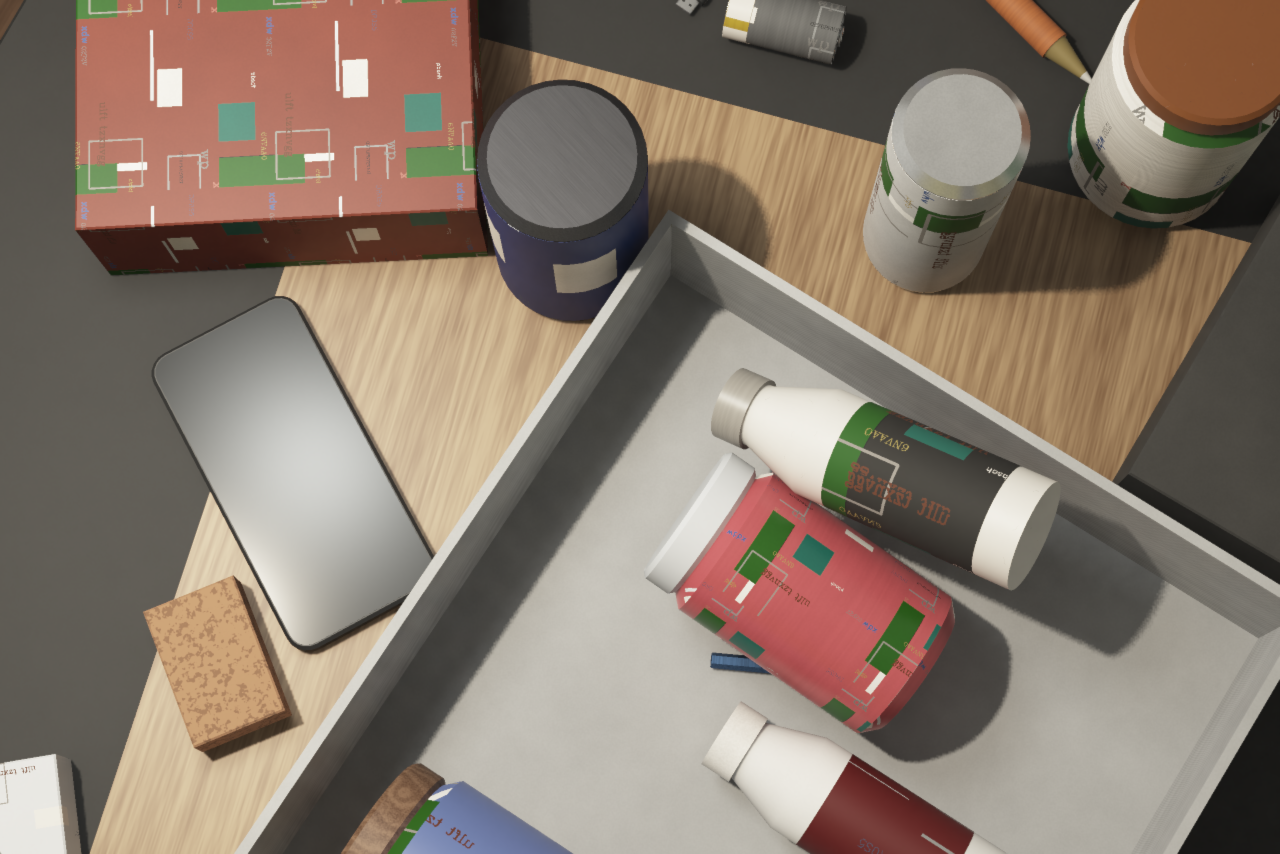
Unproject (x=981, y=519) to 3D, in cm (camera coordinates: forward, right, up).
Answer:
(87.6, 12.8, -3.5)

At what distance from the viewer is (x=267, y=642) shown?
981 millimetres

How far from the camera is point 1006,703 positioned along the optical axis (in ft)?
3.183

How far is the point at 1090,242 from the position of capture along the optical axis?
1018 millimetres

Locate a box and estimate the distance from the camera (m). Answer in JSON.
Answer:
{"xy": [217, 664], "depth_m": 0.958}

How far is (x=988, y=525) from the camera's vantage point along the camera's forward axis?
87.5 centimetres

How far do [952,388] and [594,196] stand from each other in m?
0.162

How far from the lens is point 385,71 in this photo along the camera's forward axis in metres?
0.968

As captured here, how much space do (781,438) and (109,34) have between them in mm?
328

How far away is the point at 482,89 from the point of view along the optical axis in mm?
1035

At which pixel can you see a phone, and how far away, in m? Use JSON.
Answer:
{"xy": [293, 472], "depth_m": 0.989}

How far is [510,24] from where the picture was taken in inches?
41.04

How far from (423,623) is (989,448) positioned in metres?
0.242

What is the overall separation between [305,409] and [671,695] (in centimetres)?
19.7

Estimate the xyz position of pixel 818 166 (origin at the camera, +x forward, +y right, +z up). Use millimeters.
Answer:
(1026, 78, 114)

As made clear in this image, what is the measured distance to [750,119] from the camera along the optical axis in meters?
1.031
